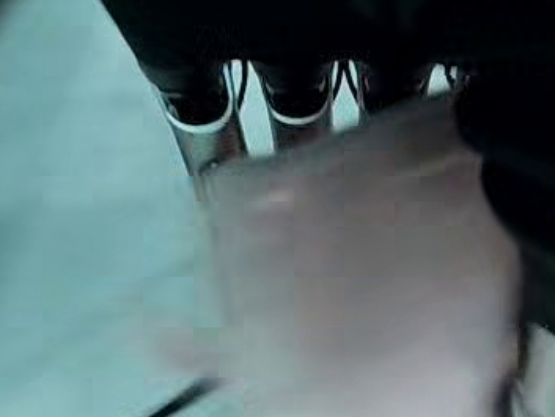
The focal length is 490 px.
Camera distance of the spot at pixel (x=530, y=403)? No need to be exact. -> Roughly 9 centimeters
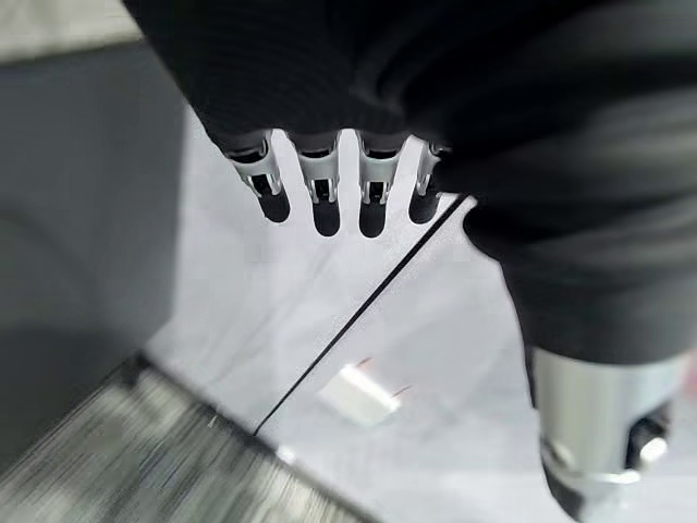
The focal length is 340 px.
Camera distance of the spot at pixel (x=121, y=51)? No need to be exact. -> Roughly 18 centimeters
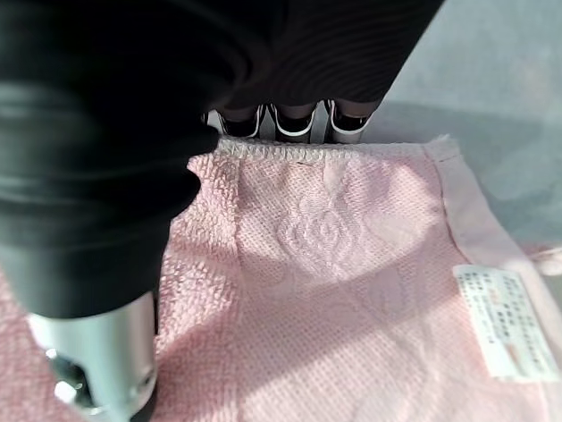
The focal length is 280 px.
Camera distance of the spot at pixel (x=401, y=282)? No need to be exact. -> Roughly 12 centimeters
